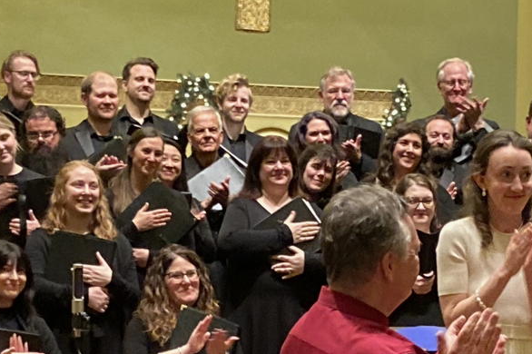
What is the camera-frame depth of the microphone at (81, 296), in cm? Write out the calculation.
Edges: (80, 264), (80, 338)
Physical span parallel to the image plane ≈ 28.8 cm
Span in the image = 338 - 264 = 74 px
Focal length ≈ 1460 px
Distance = focal length × physical span / span in the image = 1460 × 28.8 / 74 = 568.2 cm
